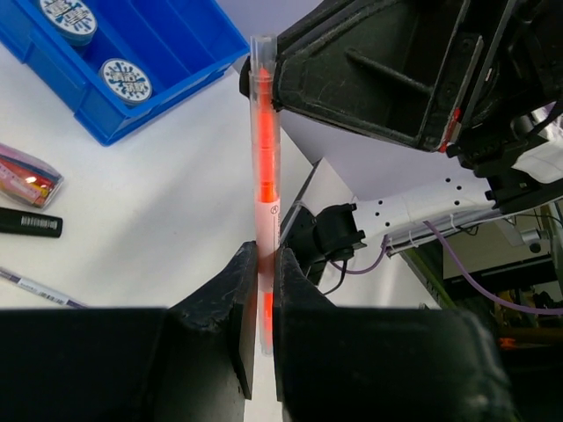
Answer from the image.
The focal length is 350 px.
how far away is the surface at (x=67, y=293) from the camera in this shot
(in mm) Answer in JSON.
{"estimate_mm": 367}
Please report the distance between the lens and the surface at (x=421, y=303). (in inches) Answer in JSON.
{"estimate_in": 37.7}
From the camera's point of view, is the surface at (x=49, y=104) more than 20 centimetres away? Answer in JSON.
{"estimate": true}
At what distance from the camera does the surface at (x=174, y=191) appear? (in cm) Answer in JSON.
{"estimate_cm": 51.4}
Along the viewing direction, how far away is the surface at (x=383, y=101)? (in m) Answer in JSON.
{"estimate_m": 0.145}
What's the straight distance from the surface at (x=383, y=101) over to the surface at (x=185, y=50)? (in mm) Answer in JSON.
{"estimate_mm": 558}
